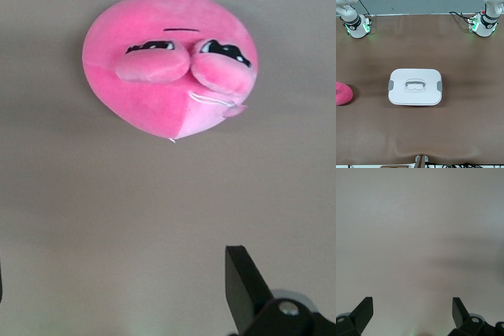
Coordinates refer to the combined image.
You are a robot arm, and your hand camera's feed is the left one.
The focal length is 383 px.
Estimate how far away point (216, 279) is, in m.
0.57
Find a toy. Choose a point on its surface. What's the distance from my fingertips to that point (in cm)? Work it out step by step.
Where the fingertips would meet: pixel (113, 253), depth ≈ 16.4 cm
Toy: pixel (168, 63), depth ≈ 29.8 cm
Forward = object depth − fingertip depth = 29.8 − 16.4 = 13.4 cm
Right of the fingertips ≈ 3.4 cm
Down from the fingertips ≈ -10.0 cm
Distance = √(forward² + right² + down²) = √(13.4² + 3.4² + (-10.0)²) = 17.1 cm
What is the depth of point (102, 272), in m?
0.57
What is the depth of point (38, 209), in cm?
54.9
